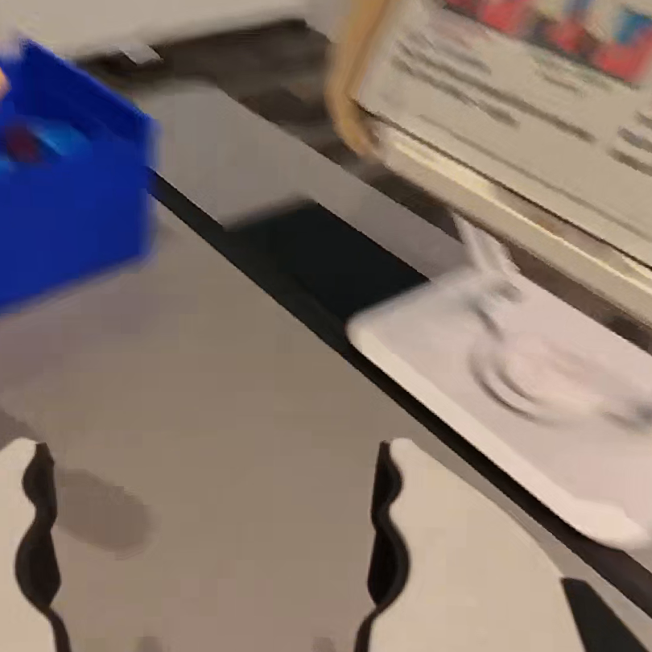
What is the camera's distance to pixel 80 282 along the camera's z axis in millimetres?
491

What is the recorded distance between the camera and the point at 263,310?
0.494 meters

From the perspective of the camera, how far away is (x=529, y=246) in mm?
323

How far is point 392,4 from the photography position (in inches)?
15.74

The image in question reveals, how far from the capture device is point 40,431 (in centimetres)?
37.1

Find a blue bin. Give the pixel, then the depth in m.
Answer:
(34, 240), 0.441 m

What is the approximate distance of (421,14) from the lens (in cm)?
38.6
